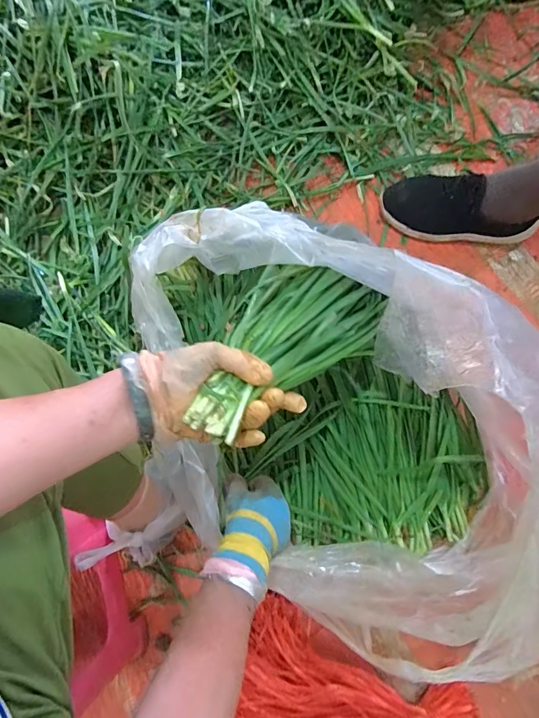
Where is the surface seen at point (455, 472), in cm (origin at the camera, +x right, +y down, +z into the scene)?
(25.7, 15.8, 56.0)

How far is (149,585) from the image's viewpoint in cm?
64.8

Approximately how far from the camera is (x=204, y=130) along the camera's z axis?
0.749m

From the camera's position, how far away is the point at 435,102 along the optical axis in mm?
744

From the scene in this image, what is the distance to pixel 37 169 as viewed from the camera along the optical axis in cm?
74.9

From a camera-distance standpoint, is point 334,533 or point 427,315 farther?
point 334,533

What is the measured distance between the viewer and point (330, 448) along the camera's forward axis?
1.809 feet

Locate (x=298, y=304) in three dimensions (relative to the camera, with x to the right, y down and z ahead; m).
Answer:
(0.028, -0.053, 0.402)

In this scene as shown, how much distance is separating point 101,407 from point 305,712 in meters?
0.564

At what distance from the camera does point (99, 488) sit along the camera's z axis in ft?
1.577

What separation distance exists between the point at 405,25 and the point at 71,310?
2.560ft

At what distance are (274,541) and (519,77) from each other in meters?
0.904

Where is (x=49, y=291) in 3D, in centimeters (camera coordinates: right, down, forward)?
(-37.9, -11.6, 70.2)

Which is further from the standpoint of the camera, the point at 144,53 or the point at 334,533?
the point at 144,53

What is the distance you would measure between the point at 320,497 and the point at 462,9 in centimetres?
92.8

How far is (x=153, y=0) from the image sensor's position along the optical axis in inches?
30.33

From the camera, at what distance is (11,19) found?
75.1cm

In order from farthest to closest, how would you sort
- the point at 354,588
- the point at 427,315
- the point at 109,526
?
the point at 109,526
the point at 354,588
the point at 427,315

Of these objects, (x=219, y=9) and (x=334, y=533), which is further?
(x=219, y=9)

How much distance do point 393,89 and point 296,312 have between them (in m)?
0.587

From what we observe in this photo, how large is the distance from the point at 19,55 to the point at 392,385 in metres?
0.877

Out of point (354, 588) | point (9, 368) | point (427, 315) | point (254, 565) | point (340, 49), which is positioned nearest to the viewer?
point (9, 368)

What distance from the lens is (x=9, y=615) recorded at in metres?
0.284
